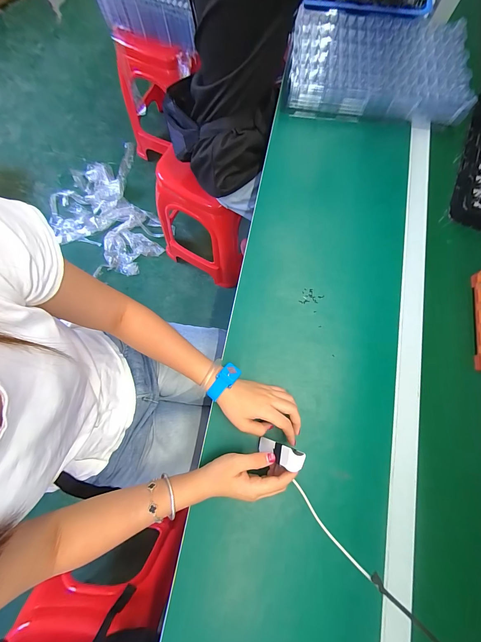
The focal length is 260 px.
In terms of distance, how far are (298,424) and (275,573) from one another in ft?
0.695

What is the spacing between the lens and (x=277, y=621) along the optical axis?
37.2cm

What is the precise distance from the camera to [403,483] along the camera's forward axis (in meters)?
0.404

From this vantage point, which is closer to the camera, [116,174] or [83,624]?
[83,624]

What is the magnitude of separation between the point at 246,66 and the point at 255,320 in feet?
1.500

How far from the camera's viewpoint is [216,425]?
0.427 meters

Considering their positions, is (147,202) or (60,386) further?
(147,202)

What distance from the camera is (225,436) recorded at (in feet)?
1.383

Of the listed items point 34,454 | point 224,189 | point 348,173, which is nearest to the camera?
point 34,454

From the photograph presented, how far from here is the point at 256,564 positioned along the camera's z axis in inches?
15.06

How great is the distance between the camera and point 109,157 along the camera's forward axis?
4.325 ft

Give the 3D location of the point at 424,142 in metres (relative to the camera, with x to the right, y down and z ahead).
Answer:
(0.393, -0.382, 0.566)

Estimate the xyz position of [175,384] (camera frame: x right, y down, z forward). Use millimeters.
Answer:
(-138, 135, 563)

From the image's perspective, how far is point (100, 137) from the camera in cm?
132.3

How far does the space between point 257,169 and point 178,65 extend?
64.4 cm

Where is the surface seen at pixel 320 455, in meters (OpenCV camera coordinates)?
(0.126, 0.212, 0.416)

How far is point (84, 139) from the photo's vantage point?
133.5 centimetres

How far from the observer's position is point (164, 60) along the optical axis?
0.928 m

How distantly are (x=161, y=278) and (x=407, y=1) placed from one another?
1101 millimetres

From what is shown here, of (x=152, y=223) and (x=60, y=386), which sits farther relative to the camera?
(x=152, y=223)

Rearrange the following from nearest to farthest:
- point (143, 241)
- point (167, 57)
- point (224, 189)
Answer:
point (224, 189) < point (167, 57) < point (143, 241)

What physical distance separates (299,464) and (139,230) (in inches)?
47.83

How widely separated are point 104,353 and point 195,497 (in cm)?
27.3
